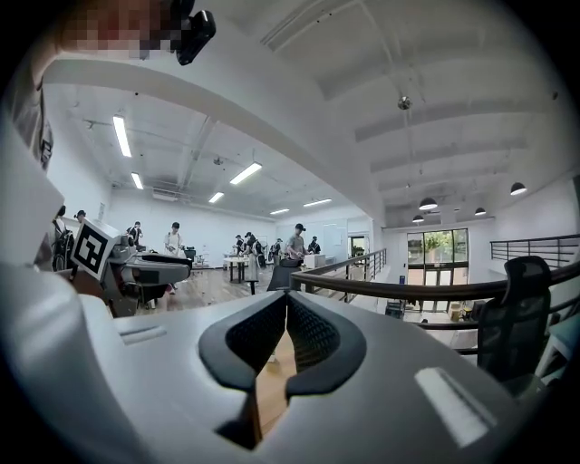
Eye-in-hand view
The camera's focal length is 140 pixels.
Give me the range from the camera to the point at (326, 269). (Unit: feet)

about 5.2ft

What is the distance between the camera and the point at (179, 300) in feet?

about 7.9ft

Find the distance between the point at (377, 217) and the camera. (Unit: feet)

about 15.3ft

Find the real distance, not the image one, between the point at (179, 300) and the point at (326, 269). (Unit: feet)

about 10.7ft

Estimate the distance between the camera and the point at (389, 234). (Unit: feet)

about 22.9ft

